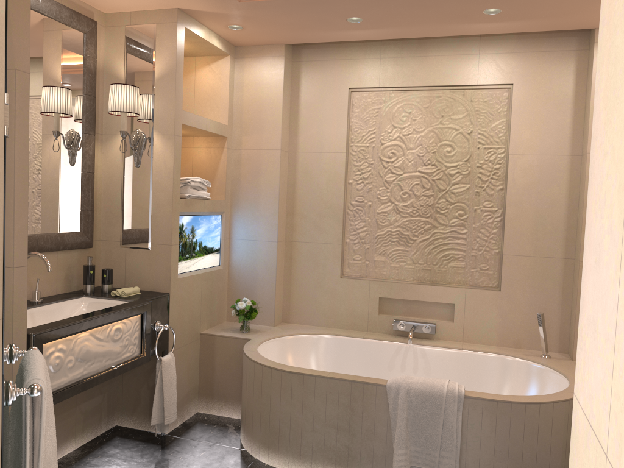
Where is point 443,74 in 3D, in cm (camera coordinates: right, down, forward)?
(86, -105, 355)

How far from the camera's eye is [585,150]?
10.5ft

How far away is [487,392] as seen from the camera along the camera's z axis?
3.31 metres

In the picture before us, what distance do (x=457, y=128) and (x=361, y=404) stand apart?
6.23 ft

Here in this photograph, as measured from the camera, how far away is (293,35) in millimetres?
3509

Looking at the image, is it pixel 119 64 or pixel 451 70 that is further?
pixel 451 70

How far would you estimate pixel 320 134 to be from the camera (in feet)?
12.5

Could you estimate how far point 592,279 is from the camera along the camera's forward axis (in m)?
0.67

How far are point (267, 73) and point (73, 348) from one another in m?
2.24

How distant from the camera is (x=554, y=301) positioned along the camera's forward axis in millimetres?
3401

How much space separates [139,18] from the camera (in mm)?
3163

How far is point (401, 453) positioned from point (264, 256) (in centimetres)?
172

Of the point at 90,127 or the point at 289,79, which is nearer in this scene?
the point at 90,127

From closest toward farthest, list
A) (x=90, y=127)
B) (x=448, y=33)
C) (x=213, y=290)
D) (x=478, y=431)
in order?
1. (x=478, y=431)
2. (x=90, y=127)
3. (x=448, y=33)
4. (x=213, y=290)

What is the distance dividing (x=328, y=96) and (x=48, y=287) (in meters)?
2.16

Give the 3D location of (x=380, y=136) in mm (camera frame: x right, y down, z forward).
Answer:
(471, -668, 3714)

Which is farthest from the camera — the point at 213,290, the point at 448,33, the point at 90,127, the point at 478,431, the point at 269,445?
the point at 213,290

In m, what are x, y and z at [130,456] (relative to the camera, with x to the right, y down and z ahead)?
(-0.98, 1.21, 2.93)

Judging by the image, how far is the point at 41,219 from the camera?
2.82 m

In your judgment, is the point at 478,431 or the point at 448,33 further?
the point at 448,33

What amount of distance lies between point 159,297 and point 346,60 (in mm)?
2019

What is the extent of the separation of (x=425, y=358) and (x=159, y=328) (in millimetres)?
1668

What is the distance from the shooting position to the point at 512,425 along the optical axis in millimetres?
2511
